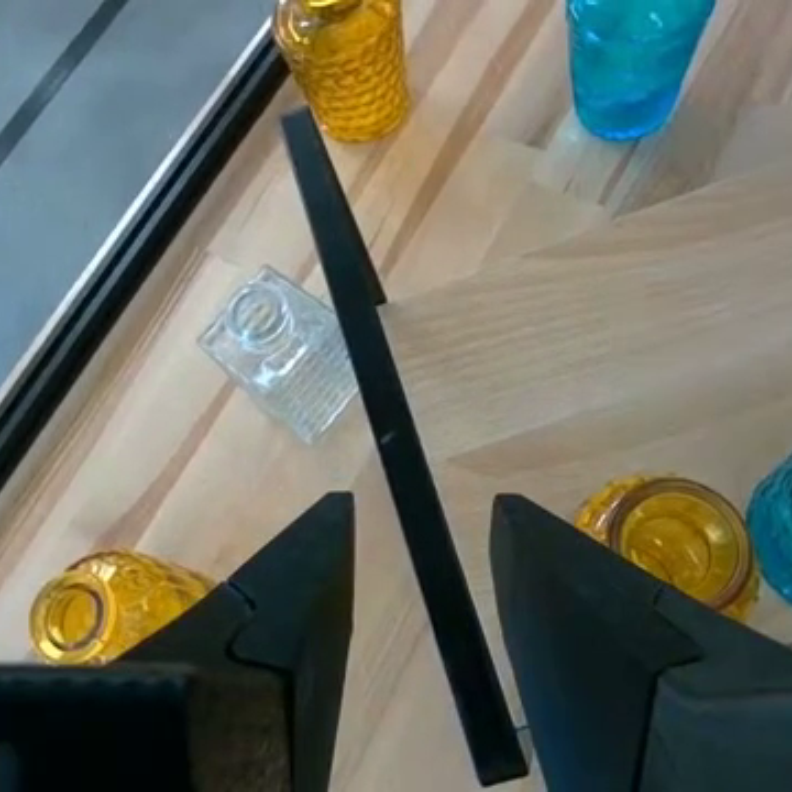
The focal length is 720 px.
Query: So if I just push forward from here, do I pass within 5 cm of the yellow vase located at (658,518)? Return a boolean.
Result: False
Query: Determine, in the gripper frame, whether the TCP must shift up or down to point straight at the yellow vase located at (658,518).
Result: Down
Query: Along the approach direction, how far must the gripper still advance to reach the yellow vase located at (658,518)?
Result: Around 6.8 cm
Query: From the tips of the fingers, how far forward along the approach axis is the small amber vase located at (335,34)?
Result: Around 32.2 cm
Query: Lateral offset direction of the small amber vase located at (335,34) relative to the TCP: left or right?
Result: Left
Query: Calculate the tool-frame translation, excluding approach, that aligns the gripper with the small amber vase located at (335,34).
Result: Left: 2.8 cm and up: 11.1 cm
